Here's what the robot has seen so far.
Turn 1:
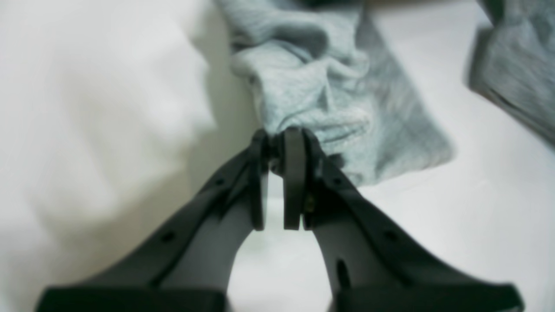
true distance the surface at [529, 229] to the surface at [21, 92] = 39 centimeters
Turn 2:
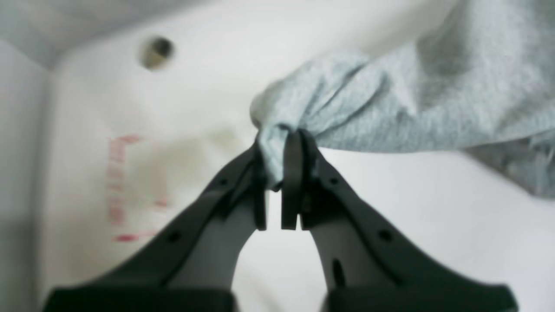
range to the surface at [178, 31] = 48 centimeters
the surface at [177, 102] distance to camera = 42 centimeters
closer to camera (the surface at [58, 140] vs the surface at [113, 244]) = the surface at [113, 244]
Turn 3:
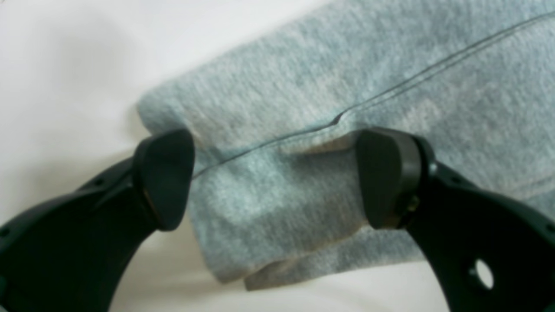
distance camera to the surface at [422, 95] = 12 centimeters
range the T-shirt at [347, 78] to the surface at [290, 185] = 6 centimeters
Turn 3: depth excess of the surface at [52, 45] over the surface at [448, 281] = 7 centimeters
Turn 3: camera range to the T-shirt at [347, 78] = 12 centimeters
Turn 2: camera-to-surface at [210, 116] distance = 39 centimeters
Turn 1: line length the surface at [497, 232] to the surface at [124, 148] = 26 centimeters
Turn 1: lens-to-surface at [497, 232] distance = 14 centimeters
